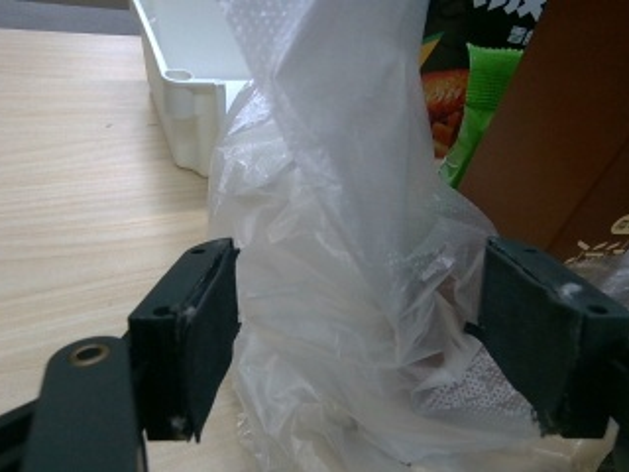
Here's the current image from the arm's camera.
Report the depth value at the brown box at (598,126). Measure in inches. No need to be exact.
Its depth is about 4 in.

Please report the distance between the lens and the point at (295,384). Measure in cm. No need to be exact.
Depth: 18 cm.

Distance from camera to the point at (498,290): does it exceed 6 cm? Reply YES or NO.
YES

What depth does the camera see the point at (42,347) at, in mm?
It's 200 mm away.

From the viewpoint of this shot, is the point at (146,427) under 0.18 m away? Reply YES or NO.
YES

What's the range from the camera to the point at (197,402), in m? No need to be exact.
I'd estimate 0.08 m.

